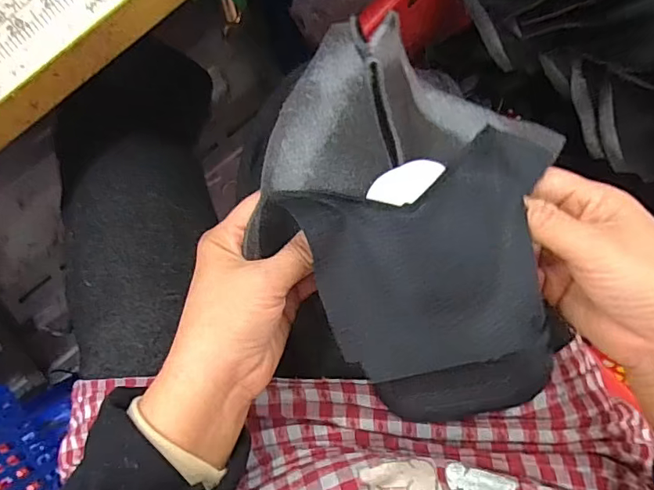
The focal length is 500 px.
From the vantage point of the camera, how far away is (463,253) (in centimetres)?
27.8

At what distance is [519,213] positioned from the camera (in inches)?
11.06

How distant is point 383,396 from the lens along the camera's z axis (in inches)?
12.03

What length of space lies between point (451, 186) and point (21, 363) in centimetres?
97.0

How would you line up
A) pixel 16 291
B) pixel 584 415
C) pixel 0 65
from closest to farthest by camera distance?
1. pixel 0 65
2. pixel 584 415
3. pixel 16 291

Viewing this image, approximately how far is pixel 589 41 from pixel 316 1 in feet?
1.214

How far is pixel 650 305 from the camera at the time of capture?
258mm

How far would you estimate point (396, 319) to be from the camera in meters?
0.277

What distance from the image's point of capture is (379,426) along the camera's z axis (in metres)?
0.326

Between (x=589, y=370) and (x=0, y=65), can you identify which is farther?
(x=589, y=370)

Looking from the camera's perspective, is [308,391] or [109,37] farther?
[308,391]

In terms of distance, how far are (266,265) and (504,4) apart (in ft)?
1.726

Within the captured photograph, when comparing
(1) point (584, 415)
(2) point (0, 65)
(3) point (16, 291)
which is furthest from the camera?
(3) point (16, 291)

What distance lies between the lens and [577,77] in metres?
0.606

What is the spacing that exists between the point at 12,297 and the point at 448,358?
3.235 feet

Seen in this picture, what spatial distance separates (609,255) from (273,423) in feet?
0.758

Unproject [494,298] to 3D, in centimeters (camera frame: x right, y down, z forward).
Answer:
(8.8, 2.9, 27.3)

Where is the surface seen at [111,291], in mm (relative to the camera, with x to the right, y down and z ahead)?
(-170, 37, 380)

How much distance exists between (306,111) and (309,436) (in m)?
0.211

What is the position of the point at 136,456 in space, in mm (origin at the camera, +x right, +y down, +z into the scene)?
(-95, 106, 241)

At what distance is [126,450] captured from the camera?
24.1cm

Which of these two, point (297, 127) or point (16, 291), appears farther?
point (16, 291)

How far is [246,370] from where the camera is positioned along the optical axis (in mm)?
265
